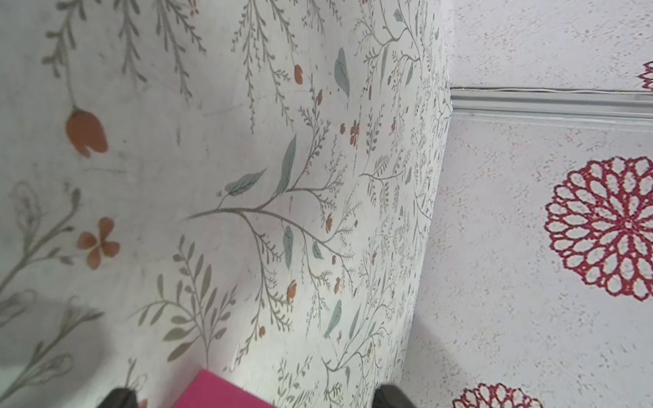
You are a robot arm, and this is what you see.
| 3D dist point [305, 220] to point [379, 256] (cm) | 18.9 |
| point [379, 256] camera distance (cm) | 38.1 |
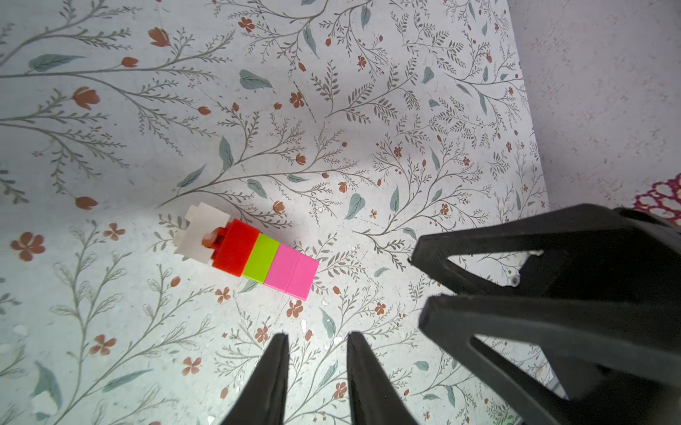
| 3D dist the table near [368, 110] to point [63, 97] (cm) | 27.7 |
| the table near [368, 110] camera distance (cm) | 29.7 |
